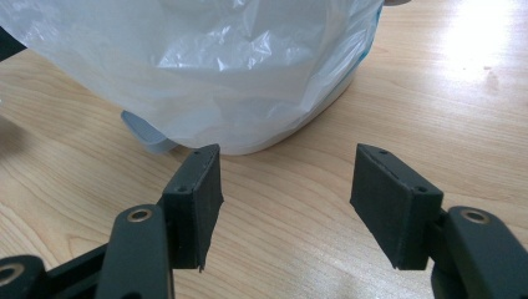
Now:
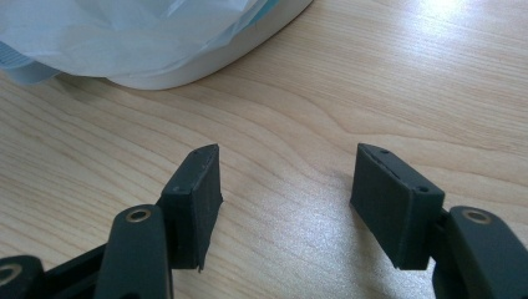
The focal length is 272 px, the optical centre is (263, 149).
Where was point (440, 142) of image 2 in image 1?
[453, 194]
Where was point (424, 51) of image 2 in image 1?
[437, 124]
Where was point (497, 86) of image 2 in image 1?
[497, 151]
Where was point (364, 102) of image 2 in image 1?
hidden
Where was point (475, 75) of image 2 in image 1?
[478, 142]
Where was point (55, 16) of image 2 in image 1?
[204, 121]
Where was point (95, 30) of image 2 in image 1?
[223, 127]
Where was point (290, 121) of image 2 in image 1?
[338, 178]
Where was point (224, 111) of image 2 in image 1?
[288, 171]
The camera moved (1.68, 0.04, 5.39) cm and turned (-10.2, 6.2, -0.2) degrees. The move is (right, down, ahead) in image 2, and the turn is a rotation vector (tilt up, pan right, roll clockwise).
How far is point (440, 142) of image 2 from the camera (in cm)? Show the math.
Match in image 1: (453, 194)
Lens distortion: small
Without the rotation = (453, 194) rotated by (10.2, -6.2, 0.2) degrees = (410, 144)
Disparity in x = 410 − 440 = -30 px
Pixels from centre = 410 − 263 = 147 px
Depth = (focal length × move right − pixels from centre × move ahead) ÷ disparity = (272 × 1.68 − 147 × 5.39) ÷ (-30) = (456.96 − 792.33) ÷ (-30) = -335.37 ÷ (-30) = 11.2 cm
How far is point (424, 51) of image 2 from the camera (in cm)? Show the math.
Match in image 1: (437, 124)
Lens distortion: small
Without the rotation = (437, 124) rotated by (10.2, -6.2, 0.2) degrees = (403, 77)
Disparity in y = 77 − 51 = 26 px
Pixels from centre = 77 − 149 = -72 px
Depth = (focal length × move down − pixels from centre × move ahead) ÷ disparity = (272 × 0.04 − (-72) × 5.39) ÷ 26 = (10.88 − (-388.08)) ÷ 26 = 398.96 ÷ 26 = 15.3 cm
